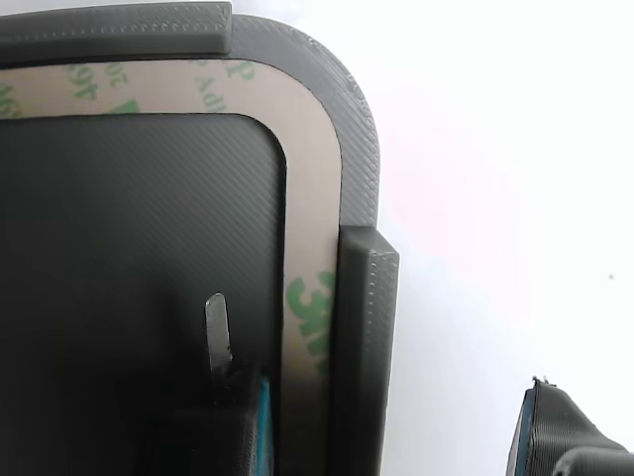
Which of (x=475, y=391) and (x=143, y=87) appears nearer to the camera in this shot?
(x=143, y=87)

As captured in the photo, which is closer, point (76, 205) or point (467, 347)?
point (76, 205)

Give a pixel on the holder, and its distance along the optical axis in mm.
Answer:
(351,129), 141 mm

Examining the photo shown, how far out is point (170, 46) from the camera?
123 millimetres

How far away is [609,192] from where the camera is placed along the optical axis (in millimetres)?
212

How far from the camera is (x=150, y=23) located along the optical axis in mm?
115

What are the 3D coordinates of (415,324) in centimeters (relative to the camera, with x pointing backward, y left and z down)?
(-21.5, -2.7, 2.2)

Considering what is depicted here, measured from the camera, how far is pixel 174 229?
142mm

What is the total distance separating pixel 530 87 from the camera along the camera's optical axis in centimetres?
20.1

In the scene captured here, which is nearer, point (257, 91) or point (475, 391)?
point (257, 91)

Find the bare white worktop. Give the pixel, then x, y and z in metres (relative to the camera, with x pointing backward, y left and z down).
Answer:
(495,197), at (-0.208, -0.052, -0.017)

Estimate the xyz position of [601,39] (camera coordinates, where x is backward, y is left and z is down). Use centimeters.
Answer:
(-19.9, -9.1, -7.2)

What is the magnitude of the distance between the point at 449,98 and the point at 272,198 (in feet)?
0.270

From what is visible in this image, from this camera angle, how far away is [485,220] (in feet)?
0.686

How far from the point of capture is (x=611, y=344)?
22.6cm

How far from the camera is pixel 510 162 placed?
20.6 cm

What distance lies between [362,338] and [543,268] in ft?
0.346

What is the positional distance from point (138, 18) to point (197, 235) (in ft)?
0.161
